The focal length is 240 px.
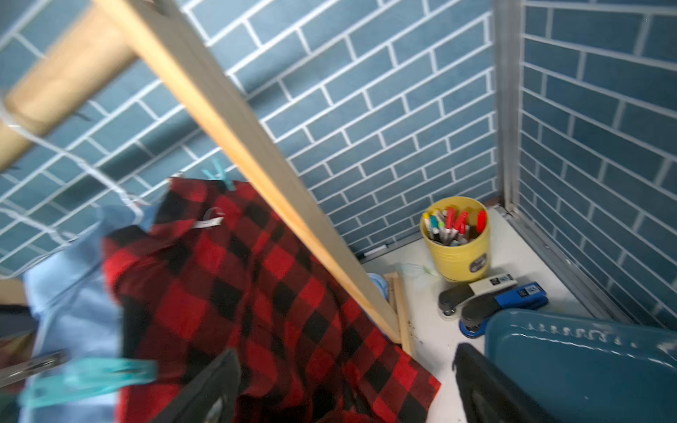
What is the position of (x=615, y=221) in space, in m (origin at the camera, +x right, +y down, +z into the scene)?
(0.431, 0.013, 0.363)

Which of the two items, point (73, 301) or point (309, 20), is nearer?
point (73, 301)

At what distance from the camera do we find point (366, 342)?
0.460 meters

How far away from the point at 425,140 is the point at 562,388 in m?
0.449

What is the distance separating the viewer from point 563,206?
458 mm

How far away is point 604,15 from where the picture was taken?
28.1 centimetres

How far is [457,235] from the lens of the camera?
0.476m

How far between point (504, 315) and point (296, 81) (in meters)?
0.508

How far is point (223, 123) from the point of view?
0.560ft

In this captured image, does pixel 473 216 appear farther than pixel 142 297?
Yes

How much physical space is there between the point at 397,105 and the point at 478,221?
25.2cm

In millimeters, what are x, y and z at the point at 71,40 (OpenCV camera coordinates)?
(-158, -94, 146)

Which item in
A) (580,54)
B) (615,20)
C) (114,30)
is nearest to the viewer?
(114,30)

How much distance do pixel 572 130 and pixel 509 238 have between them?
0.769 ft

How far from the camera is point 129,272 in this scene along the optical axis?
20.5cm

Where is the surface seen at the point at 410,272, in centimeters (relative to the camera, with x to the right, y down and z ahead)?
(18.0, 14.2, 58.7)

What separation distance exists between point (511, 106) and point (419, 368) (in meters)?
0.481

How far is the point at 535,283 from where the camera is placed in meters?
0.422

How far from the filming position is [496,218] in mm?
579

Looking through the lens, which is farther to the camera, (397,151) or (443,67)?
(397,151)

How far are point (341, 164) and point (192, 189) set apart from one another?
0.305 metres

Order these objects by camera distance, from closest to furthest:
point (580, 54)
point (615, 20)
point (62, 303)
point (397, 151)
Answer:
point (62, 303), point (615, 20), point (580, 54), point (397, 151)

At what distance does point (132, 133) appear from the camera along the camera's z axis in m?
0.430
